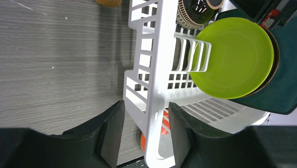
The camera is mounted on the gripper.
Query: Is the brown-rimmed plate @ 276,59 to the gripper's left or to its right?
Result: Right
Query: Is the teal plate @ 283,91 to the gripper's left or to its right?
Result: Right
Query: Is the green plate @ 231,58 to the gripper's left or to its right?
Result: Right
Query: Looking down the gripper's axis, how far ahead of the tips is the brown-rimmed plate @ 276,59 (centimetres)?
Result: Around 11 cm
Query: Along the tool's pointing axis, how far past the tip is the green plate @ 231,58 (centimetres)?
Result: Around 15 cm
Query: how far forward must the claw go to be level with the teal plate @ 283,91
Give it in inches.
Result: Around 3 in
